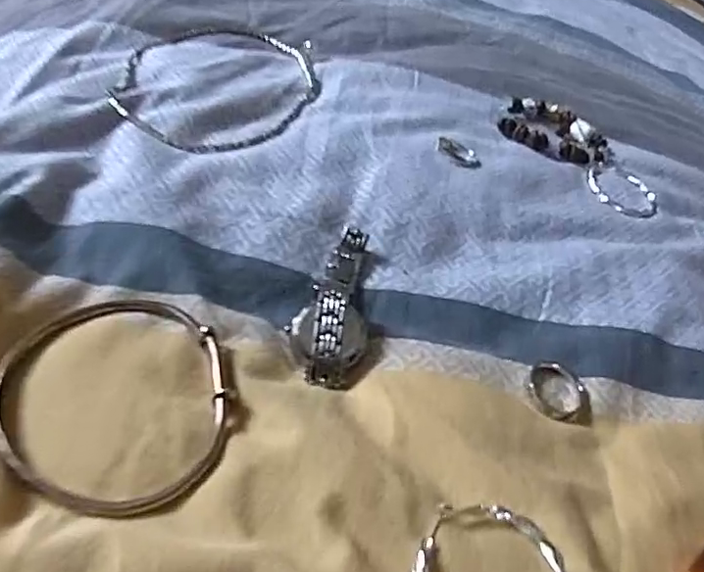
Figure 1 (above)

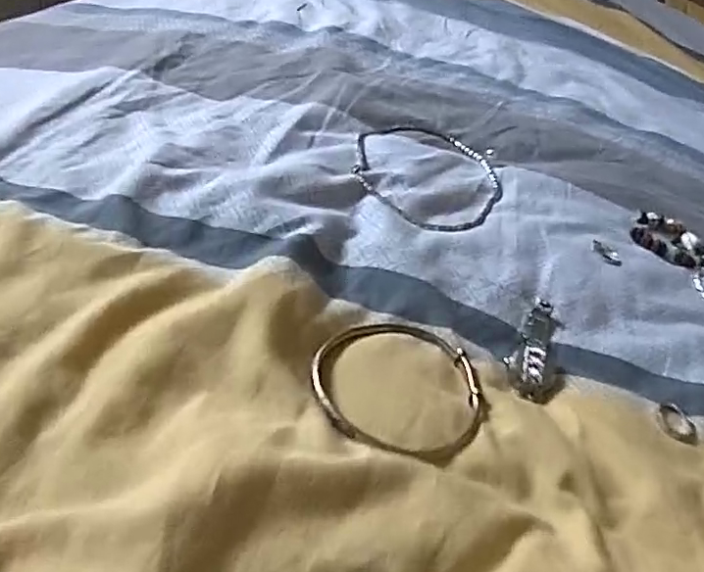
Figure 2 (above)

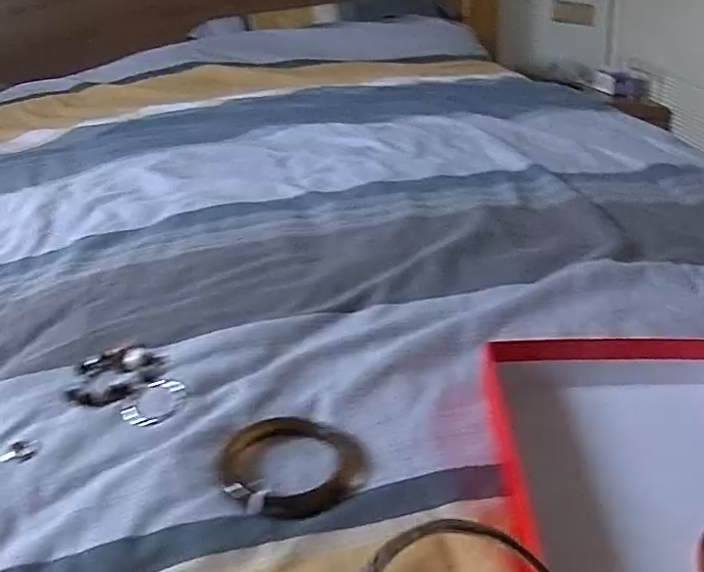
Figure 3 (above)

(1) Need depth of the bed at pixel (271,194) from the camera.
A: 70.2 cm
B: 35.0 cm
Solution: A
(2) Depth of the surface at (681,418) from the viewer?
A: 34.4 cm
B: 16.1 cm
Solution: A
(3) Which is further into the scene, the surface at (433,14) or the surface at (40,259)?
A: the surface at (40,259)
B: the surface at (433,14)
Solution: B
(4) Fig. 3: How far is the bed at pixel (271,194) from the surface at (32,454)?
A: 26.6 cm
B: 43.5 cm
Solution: B
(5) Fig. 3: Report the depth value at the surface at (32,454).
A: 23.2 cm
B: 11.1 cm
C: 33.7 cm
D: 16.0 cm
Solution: C
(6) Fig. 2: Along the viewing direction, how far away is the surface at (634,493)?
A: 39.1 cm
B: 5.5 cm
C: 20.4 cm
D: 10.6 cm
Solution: C
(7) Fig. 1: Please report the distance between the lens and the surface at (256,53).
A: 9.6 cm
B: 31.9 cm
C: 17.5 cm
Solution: B
